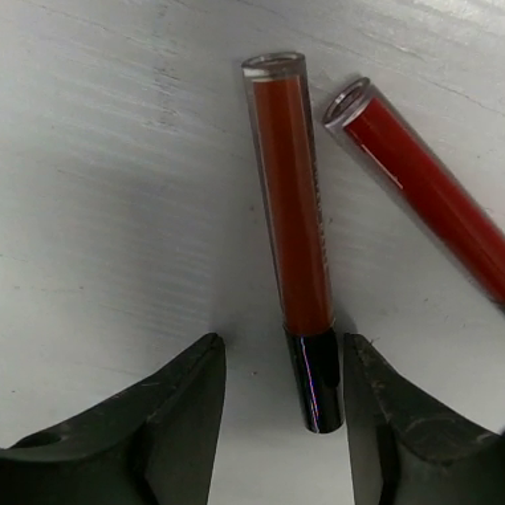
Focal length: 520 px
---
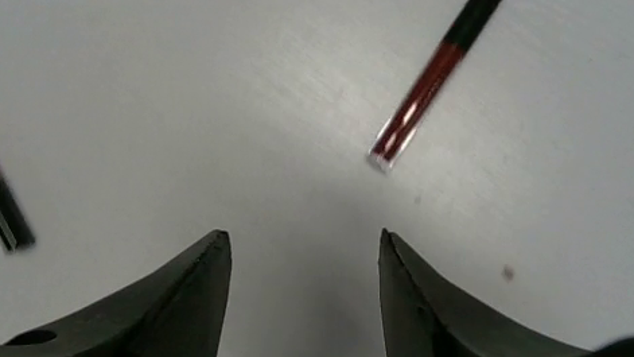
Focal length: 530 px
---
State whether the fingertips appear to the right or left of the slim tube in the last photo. left
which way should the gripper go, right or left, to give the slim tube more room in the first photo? left
